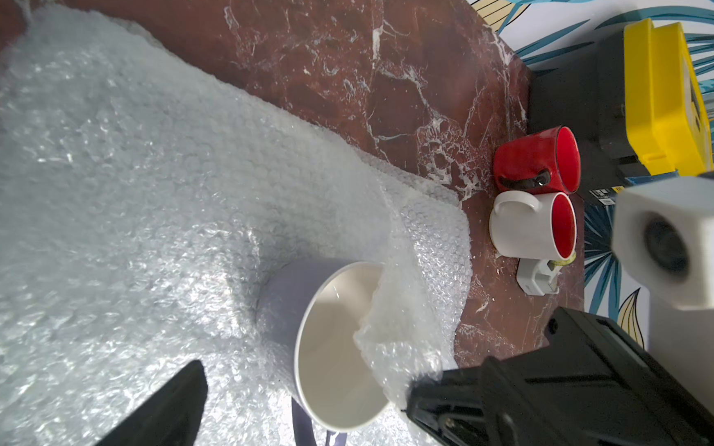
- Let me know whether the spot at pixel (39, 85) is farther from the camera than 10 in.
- no
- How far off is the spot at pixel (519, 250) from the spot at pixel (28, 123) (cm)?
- 48.7 cm
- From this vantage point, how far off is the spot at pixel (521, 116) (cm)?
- 50.6 cm
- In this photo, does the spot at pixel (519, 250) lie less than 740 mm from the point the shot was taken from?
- yes
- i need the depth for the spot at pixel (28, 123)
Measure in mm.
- 129 mm
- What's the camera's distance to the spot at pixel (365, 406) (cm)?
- 17.2 cm
